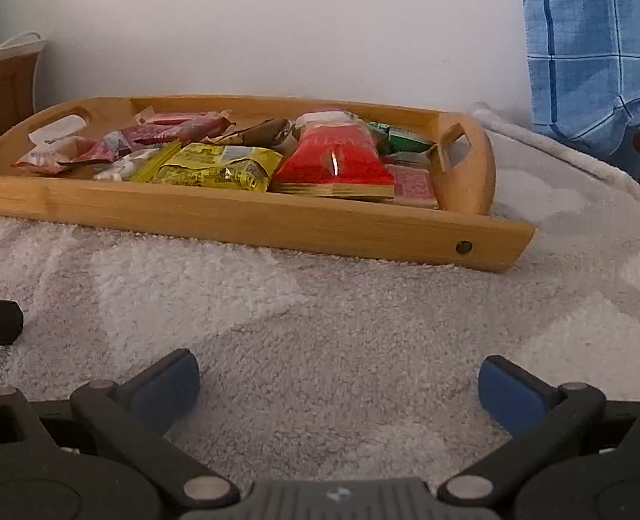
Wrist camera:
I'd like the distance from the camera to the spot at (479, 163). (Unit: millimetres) about 236 millimetres
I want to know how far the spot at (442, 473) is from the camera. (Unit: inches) about 4.8 inches
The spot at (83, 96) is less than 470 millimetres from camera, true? no
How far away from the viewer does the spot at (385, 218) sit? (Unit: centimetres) about 19.6 centimetres
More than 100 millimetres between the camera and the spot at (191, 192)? yes
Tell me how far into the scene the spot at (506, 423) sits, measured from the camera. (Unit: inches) about 4.3 inches
